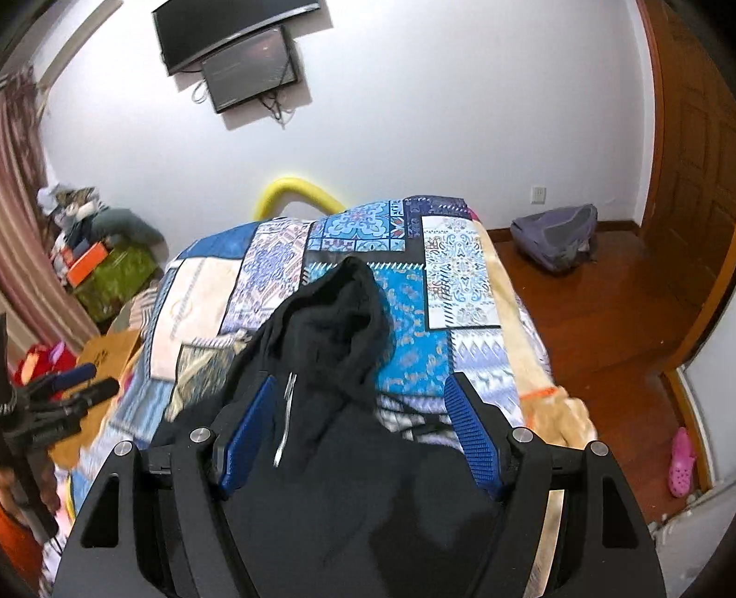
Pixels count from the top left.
distance camera to the blanket seen at (414, 314): 475 mm
nearer item, point (316, 466) vs point (387, 287): point (316, 466)
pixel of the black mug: black mug not found
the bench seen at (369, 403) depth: no bench in view
depth excess of the grey backpack seen at (553, 235) over point (496, 371): 696 mm
yellow foam tube pixel: (293, 189)
